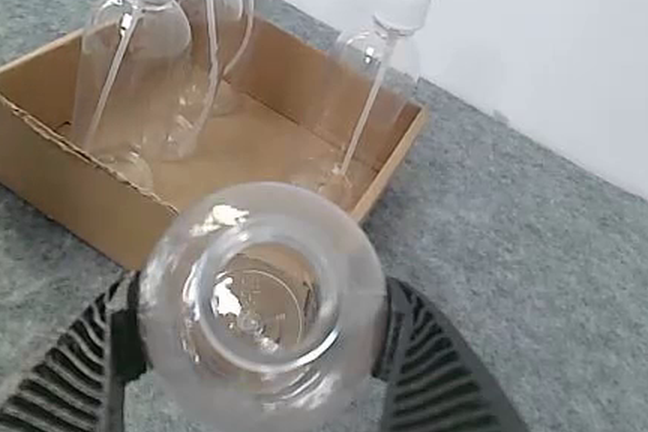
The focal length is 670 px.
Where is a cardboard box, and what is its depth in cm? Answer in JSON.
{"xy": [255, 143], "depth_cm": 39.9}
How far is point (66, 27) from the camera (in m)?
0.43
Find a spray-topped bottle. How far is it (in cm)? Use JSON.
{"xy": [372, 68], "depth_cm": 33.8}
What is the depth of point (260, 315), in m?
0.12
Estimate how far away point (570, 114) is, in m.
0.48
